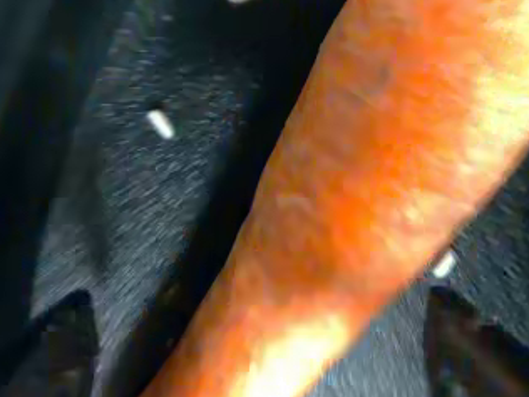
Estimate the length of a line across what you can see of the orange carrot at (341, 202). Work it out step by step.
Physical size ≈ 2.9 cm
Edges: (267, 162), (437, 253)
Size in pixels = √((437 - 267)² + (253 - 162)²) = 193 px
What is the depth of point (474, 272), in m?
0.109
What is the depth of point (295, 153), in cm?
8.1
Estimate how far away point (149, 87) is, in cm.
9.6
